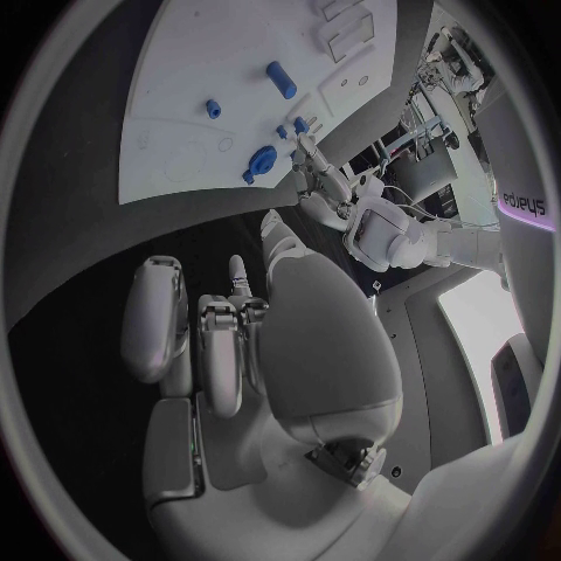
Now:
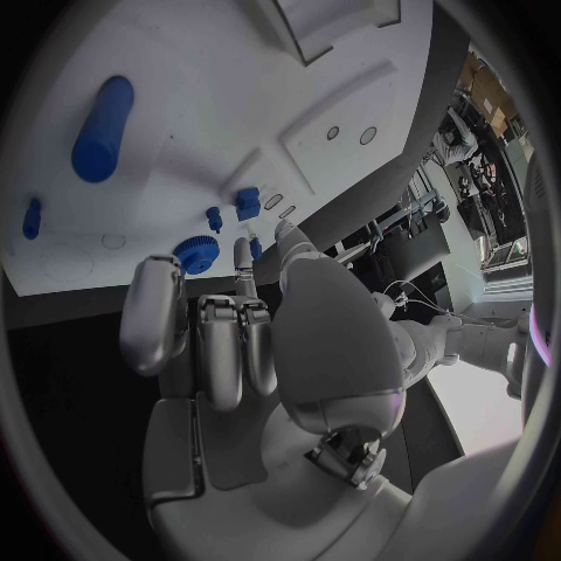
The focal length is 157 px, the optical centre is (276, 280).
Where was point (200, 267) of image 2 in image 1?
[266, 167]
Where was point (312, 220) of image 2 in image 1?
[331, 136]
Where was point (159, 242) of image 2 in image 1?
[246, 149]
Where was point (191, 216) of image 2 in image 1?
[268, 131]
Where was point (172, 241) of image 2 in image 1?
[252, 148]
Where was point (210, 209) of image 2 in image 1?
[279, 127]
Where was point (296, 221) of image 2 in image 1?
[320, 137]
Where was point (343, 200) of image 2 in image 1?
[351, 121]
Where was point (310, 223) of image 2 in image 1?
[328, 140]
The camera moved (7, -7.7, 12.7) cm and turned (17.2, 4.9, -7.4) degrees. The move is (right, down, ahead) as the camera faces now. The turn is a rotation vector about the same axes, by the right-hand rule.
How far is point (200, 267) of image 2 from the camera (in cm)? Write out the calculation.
Same point in image 1: (266, 167)
Lens distortion: too large to triangulate
Estimated depth ≈ 19.0 cm
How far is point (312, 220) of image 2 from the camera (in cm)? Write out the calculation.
Same point in image 1: (331, 136)
Lens distortion: too large to triangulate
Estimated depth ≈ 29.3 cm
